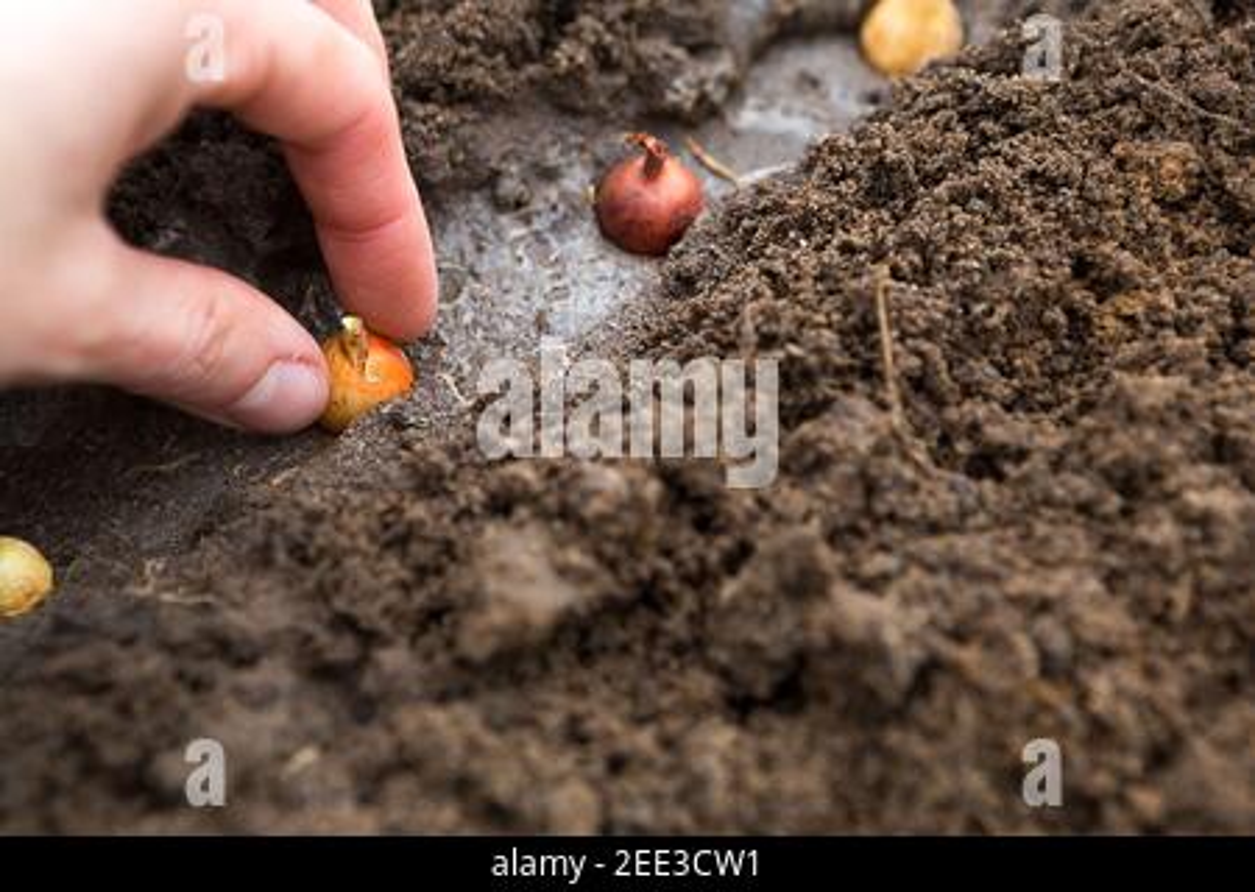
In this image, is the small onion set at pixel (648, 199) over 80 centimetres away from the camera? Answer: No.
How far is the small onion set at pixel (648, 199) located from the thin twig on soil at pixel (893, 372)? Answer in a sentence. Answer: It's about 11.6 centimetres.
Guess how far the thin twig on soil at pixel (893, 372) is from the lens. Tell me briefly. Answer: Approximately 38.6 centimetres.
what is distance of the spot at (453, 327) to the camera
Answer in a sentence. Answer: Its depth is about 47.2 centimetres.
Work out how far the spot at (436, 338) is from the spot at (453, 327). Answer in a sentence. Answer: That's roughly 0.6 centimetres.
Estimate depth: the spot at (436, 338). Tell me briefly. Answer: 46.8 centimetres from the camera.
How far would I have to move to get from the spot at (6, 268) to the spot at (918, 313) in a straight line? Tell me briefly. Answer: About 16.1 centimetres.
